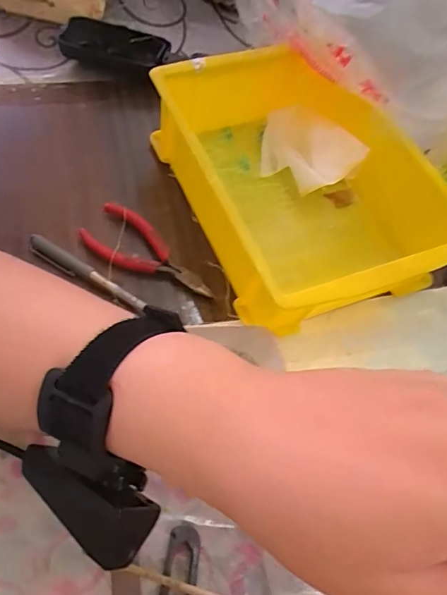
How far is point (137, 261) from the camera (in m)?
0.371
